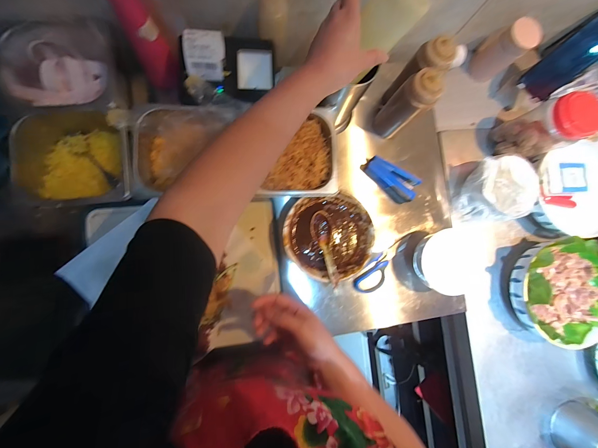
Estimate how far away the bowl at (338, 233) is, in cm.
50.8
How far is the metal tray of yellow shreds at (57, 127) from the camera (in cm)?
44.1
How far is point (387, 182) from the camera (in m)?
0.545
